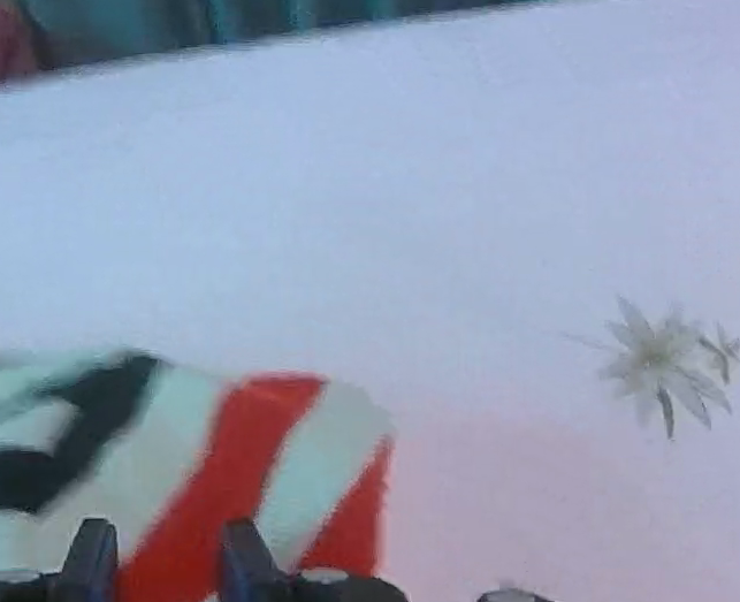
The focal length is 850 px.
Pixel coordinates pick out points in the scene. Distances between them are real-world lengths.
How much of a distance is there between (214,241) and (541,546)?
15.8cm

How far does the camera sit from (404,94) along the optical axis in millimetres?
351

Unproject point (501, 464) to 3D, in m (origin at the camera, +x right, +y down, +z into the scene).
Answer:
(0.035, 0.041, 0.218)

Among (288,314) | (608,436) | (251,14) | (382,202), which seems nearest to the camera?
(608,436)

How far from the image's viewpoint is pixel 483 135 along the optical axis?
12.79 inches

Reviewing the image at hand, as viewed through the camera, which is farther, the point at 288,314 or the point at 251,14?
the point at 251,14

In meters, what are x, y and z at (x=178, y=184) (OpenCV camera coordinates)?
(-0.073, -0.045, 0.324)

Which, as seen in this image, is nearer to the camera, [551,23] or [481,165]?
[481,165]

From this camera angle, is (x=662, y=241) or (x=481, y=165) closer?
(x=662, y=241)

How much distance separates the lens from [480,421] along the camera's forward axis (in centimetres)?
22.8

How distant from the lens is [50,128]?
37.0cm

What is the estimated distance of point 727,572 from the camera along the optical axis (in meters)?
0.19

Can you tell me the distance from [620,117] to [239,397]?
0.702ft

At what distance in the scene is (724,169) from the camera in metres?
0.29

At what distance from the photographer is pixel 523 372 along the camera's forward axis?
239 millimetres

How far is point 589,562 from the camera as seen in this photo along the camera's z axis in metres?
0.20

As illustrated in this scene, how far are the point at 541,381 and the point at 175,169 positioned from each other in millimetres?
173

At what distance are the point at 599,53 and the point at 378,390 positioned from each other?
20.8 cm

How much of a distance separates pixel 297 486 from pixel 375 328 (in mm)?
99

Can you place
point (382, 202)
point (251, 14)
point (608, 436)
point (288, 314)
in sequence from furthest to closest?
point (251, 14) > point (382, 202) > point (288, 314) > point (608, 436)

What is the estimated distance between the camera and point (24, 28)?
4.250ft

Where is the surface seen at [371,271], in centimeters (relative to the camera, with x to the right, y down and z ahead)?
(0.0, -1.0, 27.6)

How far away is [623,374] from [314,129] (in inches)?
6.53
